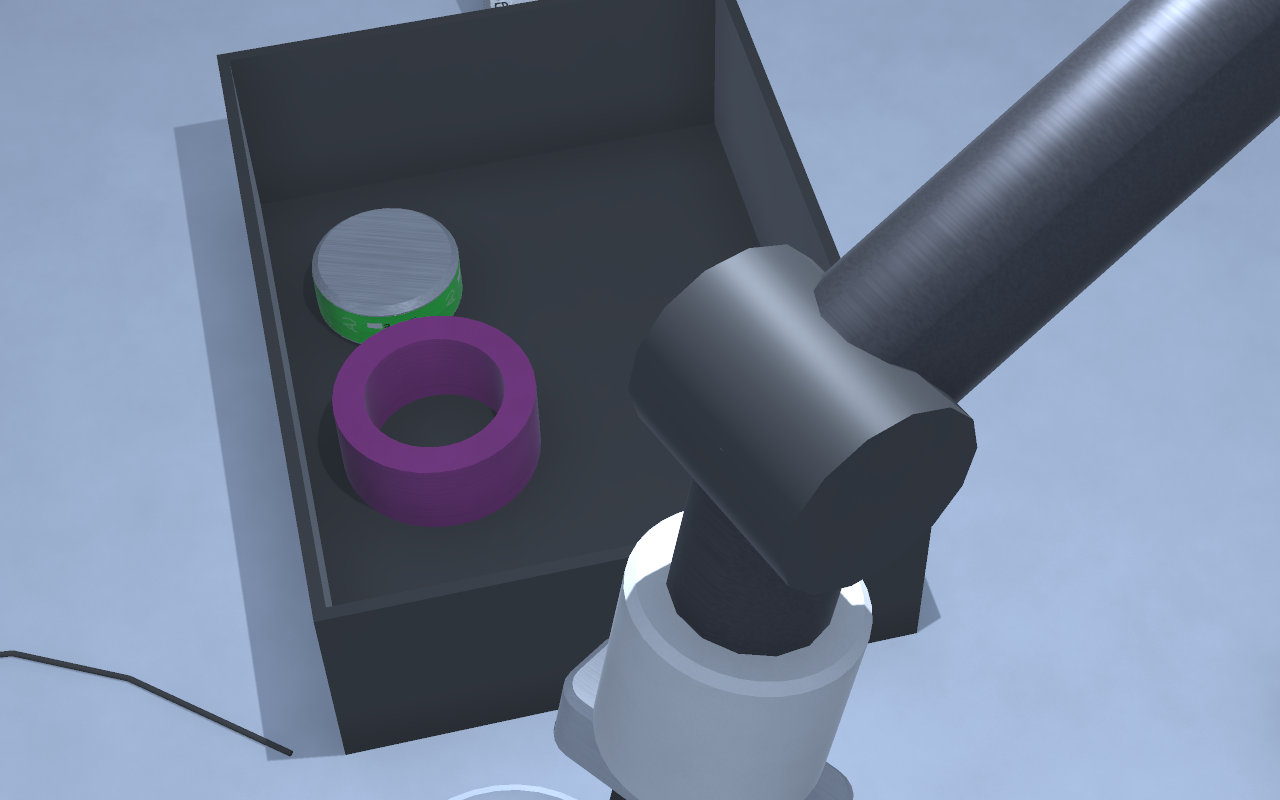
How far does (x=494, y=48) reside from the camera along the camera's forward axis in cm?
130.4

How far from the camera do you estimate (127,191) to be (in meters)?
1.369

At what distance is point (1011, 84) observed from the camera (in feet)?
4.641

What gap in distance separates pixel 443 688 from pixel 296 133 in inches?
15.51

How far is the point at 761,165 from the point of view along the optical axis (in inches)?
50.28

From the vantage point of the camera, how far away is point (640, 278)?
1.310m

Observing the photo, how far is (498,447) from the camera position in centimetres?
117.1

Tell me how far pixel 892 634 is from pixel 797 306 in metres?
0.596

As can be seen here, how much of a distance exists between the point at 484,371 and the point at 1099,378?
0.349 m

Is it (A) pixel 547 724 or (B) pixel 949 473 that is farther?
(A) pixel 547 724

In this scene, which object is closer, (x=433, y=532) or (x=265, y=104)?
(x=433, y=532)

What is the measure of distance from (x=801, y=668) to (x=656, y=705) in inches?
1.72

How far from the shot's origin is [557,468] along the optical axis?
1222 mm

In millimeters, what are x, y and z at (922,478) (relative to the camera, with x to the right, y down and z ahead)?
(74, 21, 579)

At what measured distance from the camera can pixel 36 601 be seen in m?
1.176

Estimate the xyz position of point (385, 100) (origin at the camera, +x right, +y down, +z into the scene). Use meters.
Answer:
(-0.151, -0.178, 1.315)
